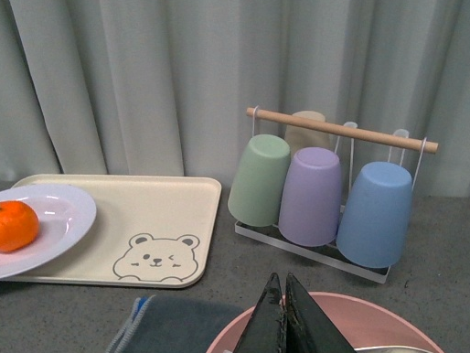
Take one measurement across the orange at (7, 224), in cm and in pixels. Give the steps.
Physical span ≈ 7.1 cm
Edge pixels: (3, 201), (13, 249)
Span in the image = √((13 - 3)² + (249 - 201)²) = 49 px
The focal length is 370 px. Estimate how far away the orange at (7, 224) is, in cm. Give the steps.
Distance = focal length · physical span / span in the image = 370 · 7.1 / 49 = 53.6 cm
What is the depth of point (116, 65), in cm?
54.8
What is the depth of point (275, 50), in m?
0.560
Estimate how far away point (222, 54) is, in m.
0.552
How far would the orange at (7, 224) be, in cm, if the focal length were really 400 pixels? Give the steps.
Distance = focal length · physical span / span in the image = 400 · 7.1 / 49 = 58.0 cm
